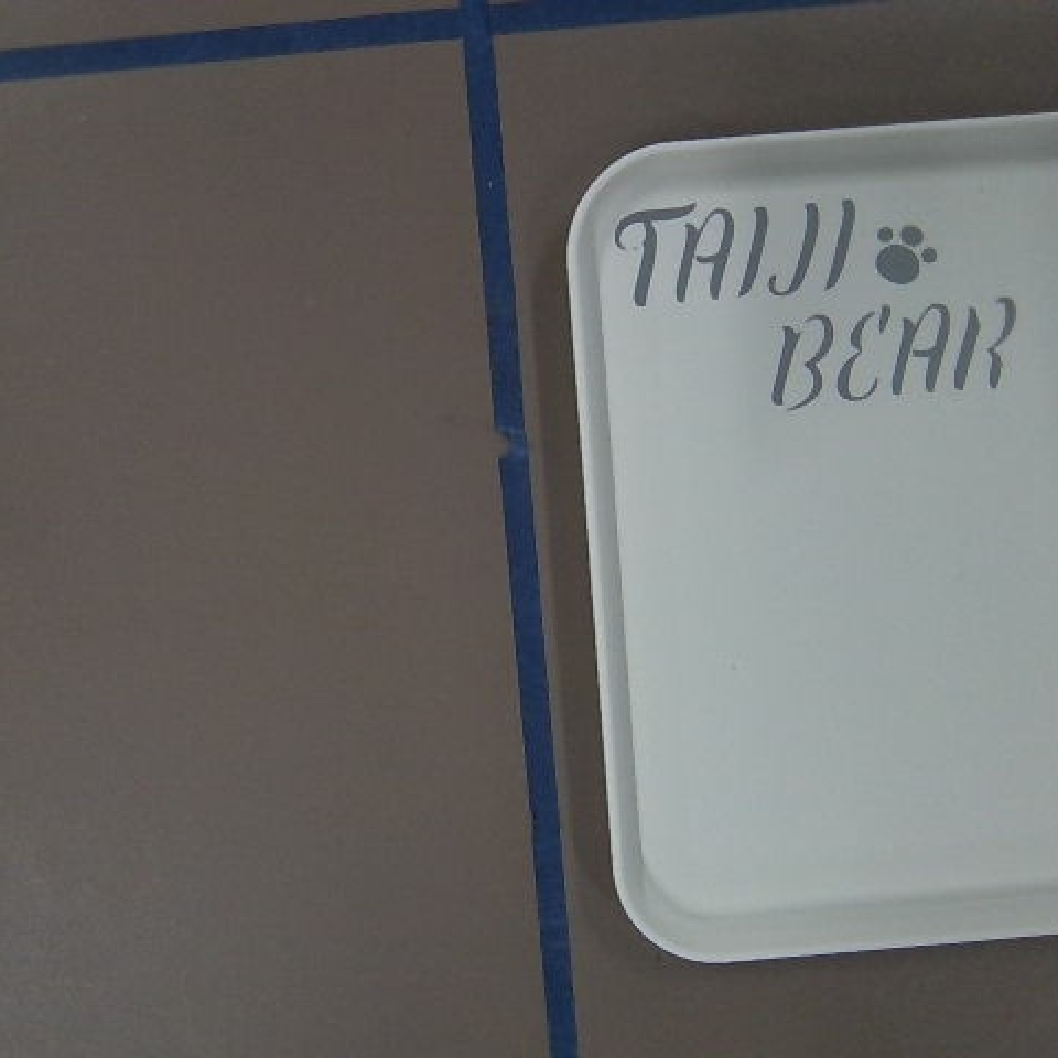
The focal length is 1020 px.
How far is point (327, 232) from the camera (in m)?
0.334
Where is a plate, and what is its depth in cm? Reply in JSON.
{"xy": [891, 576], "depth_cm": 34.0}
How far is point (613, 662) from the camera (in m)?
0.341
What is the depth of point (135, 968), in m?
0.352
